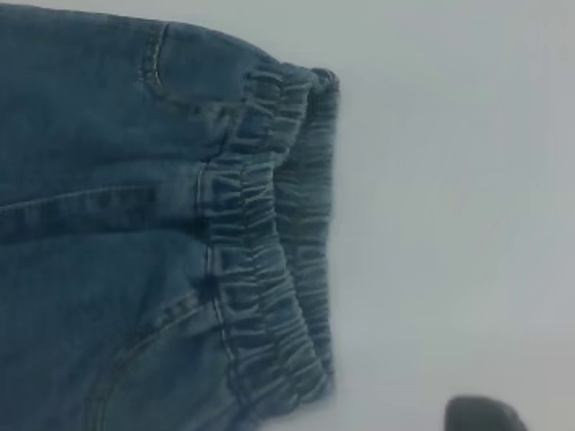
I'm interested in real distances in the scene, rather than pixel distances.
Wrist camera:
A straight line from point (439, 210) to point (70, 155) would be 216 mm long.
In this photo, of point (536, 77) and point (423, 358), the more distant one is point (536, 77).
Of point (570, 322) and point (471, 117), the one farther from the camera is point (471, 117).
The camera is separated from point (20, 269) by 530 mm.
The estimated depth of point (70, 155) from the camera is 578 mm.
